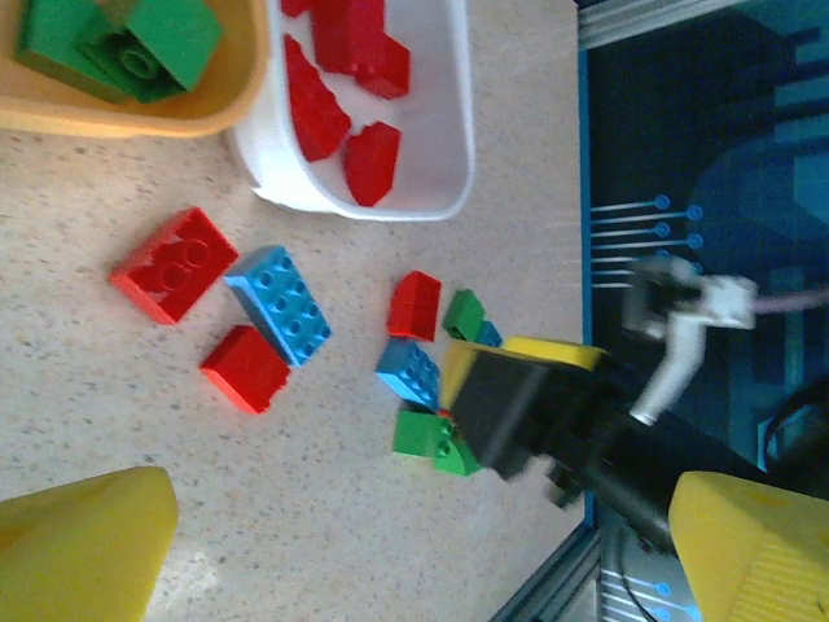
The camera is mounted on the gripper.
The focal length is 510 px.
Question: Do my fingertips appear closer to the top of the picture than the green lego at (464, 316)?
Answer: no

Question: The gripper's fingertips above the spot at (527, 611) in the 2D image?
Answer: yes

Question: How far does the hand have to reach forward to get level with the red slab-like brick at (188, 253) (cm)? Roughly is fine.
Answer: 15 centimeters

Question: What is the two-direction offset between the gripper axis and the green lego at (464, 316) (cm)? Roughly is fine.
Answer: right by 4 centimeters and down by 13 centimeters

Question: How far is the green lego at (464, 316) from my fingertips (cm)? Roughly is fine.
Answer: 34 centimeters

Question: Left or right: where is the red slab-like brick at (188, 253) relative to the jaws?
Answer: left

